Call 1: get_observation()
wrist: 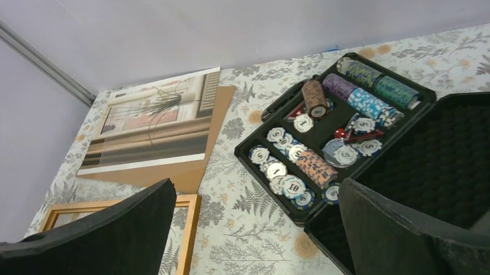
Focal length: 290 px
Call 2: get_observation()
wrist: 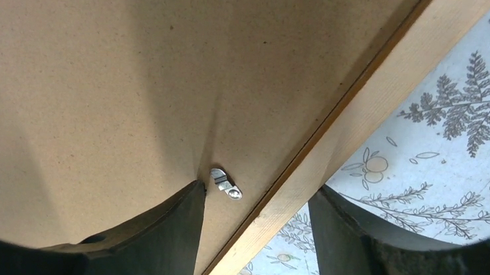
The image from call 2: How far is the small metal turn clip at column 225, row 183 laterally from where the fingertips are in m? left: 0.015 m
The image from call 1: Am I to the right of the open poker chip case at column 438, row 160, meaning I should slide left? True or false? false
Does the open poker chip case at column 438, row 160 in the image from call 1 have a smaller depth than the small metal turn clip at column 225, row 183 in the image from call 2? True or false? false
